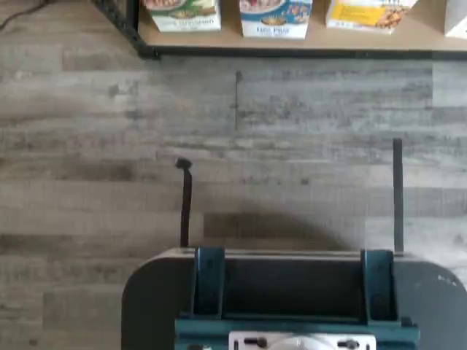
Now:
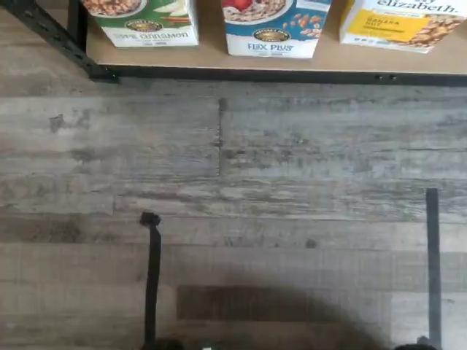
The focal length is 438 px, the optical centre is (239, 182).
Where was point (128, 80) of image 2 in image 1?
[167, 58]
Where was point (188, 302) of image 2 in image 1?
[212, 225]
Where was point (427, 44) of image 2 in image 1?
[388, 27]
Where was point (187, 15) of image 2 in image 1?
[213, 7]
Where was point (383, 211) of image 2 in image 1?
[360, 156]
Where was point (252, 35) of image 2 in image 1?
[259, 21]
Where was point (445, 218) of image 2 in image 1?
[407, 161]
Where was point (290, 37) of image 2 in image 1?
[287, 22]
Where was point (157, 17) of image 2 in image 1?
[192, 8]
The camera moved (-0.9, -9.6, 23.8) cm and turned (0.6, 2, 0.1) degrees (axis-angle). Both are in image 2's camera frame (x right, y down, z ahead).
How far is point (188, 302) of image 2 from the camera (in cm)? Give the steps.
Match in image 1: (212, 225)
Lens distortion: small
Without the rotation = (212, 225) rotated by (-0.6, -2, -0.1) degrees = (197, 230)
Shift in y = 230 - 302 = -72 px
Pixels from centre = 230 - 182 = 48 px
Depth = (focal length * move down - pixels from centre * move ahead) / shift = (438 * (-9.6) - 48 * 23.8) / (-72) = (-4204.8 - 1142.4) / (-72) = -5347.2 / (-72) = 74.3 cm
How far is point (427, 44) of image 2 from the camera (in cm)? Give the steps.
Match in image 1: (388, 27)
Lens distortion: small
Without the rotation = (388, 27) rotated by (-0.6, -2, -0.1) degrees = (370, 34)
Shift in x = 370 - 427 = -57 px
Pixels from centre = 370 - 239 = 131 px
Depth = (focal length * move right - pixels from centre * move ahead) / shift = (438 * (-0.9) - 131 * 23.8) / (-57) = (-394.2 - 3117.8) / (-57) = -3512 / (-57) = 61.6 cm
